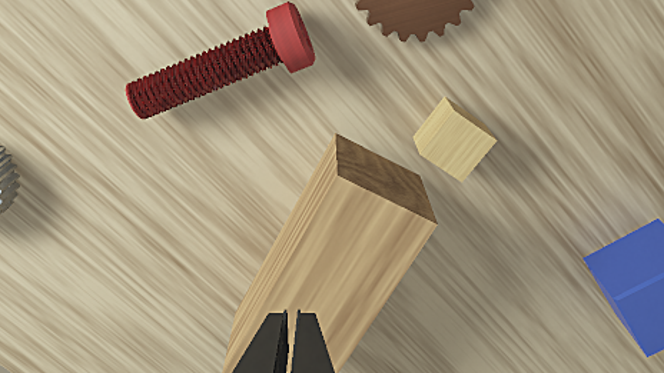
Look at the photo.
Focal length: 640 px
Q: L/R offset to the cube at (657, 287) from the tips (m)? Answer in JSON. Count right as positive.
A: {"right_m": 0.139}
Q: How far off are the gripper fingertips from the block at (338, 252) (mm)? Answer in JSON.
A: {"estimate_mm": 102}
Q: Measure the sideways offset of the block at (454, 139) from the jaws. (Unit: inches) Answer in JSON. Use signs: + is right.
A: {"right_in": 2.2}
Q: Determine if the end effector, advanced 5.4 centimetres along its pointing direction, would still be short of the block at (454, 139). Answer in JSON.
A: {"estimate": true}
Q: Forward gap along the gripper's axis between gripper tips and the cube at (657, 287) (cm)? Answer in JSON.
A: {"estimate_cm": 11.4}
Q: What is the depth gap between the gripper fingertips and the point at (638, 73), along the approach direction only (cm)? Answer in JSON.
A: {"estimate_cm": 14.4}
